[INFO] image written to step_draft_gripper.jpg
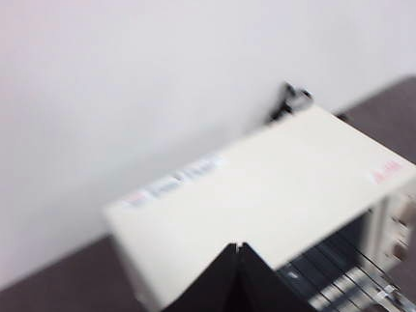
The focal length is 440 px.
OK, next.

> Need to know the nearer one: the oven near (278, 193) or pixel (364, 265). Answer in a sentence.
Comparing the oven near (278, 193) with pixel (364, 265), the nearer to the camera is the oven near (278, 193).
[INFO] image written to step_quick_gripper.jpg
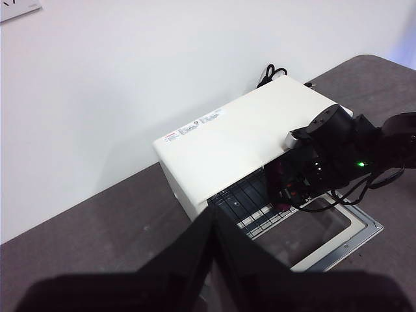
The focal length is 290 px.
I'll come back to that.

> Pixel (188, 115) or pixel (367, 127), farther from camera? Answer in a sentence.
As for pixel (188, 115) and pixel (367, 127), the farther away is pixel (188, 115).
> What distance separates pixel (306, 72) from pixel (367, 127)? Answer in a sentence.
The distance of pixel (306, 72) from pixel (367, 127) is about 64.9 centimeters.
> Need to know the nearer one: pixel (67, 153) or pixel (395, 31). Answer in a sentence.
Measured from the camera, the closer of pixel (67, 153) and pixel (395, 31) is pixel (67, 153).
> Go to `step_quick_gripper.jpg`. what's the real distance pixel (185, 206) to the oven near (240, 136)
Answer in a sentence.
The 3D distance between pixel (185, 206) and the oven near (240, 136) comes to 20.5 centimeters.
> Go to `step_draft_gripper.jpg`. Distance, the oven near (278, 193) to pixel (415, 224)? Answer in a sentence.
Measured point to point, the oven near (278, 193) and pixel (415, 224) are 34.0 centimeters apart.
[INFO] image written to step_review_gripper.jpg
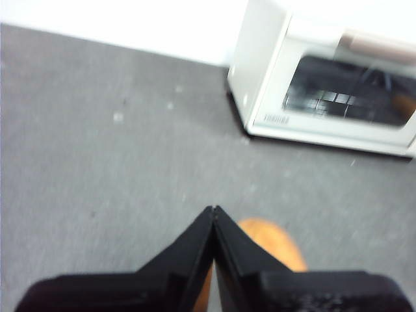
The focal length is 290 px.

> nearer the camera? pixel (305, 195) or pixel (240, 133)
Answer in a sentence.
Weighing pixel (305, 195) against pixel (240, 133) for camera distance, the nearer is pixel (305, 195).
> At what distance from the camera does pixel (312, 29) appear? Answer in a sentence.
Pixel (312, 29) lies at roughly 37.3 centimeters from the camera.
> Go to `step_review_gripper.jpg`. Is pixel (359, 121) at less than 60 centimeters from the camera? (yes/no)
Yes
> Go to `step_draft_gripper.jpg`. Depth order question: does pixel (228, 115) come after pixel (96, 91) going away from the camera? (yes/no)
Yes
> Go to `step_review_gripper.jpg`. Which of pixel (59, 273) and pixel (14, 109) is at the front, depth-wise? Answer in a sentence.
When pixel (59, 273) and pixel (14, 109) are compared by distance to the camera, the closer is pixel (59, 273).
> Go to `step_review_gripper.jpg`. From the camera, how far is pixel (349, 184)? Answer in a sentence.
The distance between the lens and pixel (349, 184) is 45.9 centimeters.
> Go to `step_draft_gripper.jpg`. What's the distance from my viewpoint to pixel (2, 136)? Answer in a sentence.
Pixel (2, 136) sits 63.4 centimeters from the camera.
